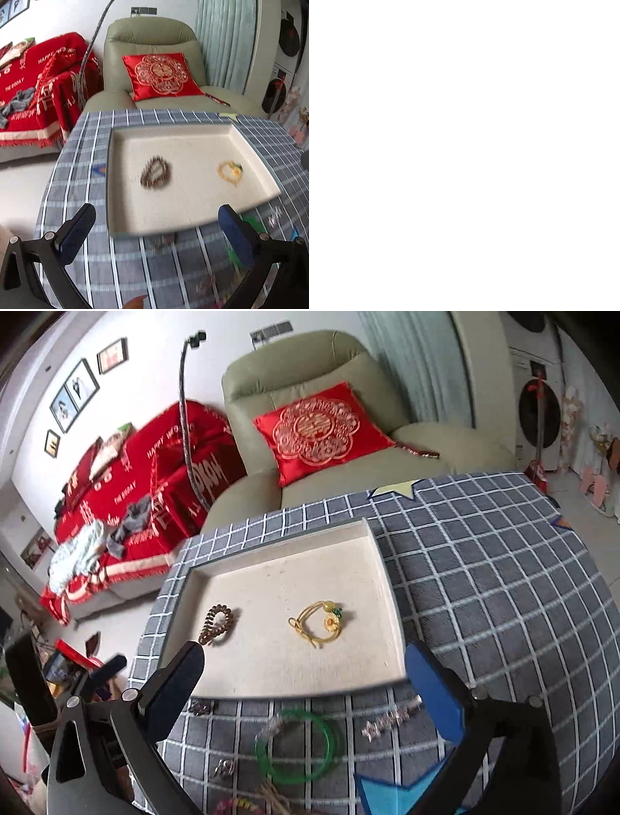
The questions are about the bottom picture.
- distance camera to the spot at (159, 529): 81.0 centimeters
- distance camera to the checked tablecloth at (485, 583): 21.2 centimeters
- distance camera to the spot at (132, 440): 111.5 centimeters
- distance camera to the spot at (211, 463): 103.1 centimeters
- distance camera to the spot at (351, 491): 58.0 centimeters
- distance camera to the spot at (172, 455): 86.4 centimeters
